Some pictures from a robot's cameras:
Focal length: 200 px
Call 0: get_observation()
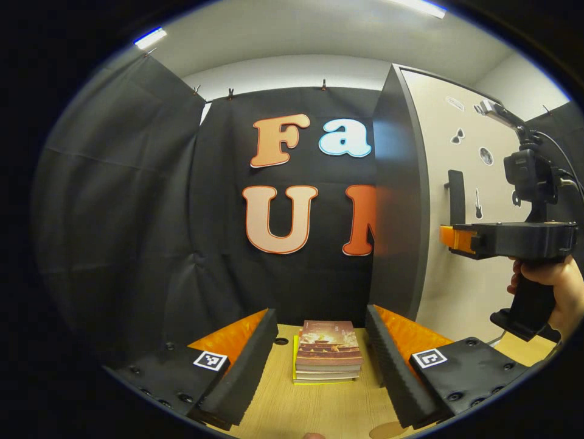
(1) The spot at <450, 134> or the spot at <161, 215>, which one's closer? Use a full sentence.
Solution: Of the spot at <161, 215> and the spot at <450, 134>, the one in front from the camera's view is the spot at <450, 134>.
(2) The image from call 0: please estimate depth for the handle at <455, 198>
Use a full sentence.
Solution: From where the picture was taken, the handle at <455, 198> is about 233 millimeters away.
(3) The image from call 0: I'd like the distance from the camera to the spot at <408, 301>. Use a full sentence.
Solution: Judging by eye, the spot at <408, 301> is 299 millimeters from the camera.
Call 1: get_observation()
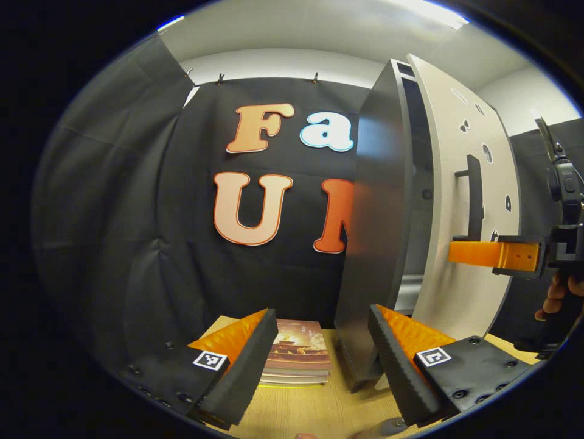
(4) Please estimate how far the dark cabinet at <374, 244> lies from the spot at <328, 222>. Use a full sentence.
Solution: The dark cabinet at <374, 244> and the spot at <328, 222> are 332 millimeters apart.
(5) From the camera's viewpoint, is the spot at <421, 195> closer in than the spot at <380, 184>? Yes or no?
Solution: No
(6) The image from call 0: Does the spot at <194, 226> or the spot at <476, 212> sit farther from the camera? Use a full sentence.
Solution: Of the spot at <194, 226> and the spot at <476, 212>, the camera is farther from the spot at <194, 226>.
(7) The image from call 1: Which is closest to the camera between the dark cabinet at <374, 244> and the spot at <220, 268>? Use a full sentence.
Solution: Comparing the dark cabinet at <374, 244> with the spot at <220, 268>, the nearer to the camera is the dark cabinet at <374, 244>.
